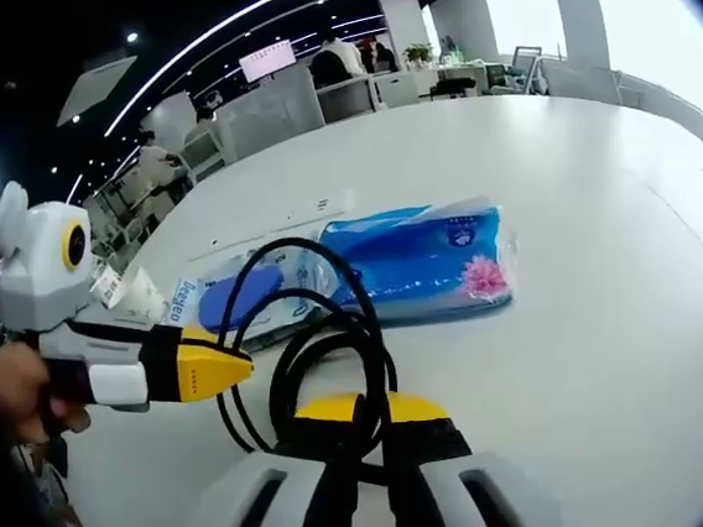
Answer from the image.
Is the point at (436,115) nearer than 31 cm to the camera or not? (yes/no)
no
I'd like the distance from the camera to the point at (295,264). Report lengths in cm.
Somewhere near 25.9 cm.
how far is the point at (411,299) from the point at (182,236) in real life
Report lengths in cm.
roughly 56.8 cm
